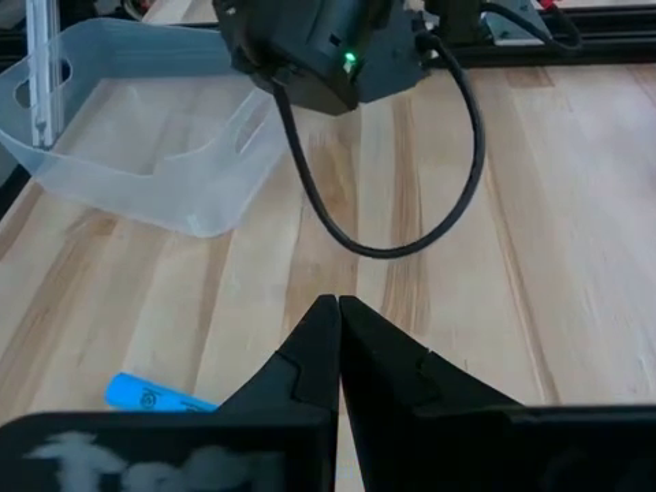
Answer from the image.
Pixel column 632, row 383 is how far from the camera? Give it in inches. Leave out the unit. 9.2
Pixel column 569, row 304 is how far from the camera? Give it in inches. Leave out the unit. 10.4
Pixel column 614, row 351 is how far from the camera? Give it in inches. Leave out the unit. 9.6
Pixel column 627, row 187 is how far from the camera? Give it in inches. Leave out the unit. 12.6
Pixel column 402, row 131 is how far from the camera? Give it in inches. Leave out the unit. 14.6
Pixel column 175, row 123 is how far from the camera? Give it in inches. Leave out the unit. 15.5
